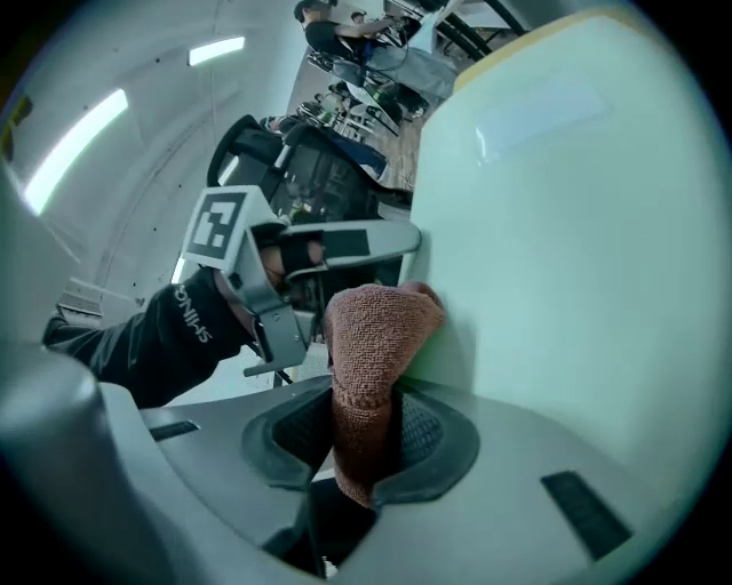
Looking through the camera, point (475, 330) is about 8cm away.
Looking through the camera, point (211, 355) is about 12cm away.
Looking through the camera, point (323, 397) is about 8cm away.
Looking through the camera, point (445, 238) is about 11cm away.
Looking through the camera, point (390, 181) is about 204cm away.
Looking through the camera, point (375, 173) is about 232cm away.
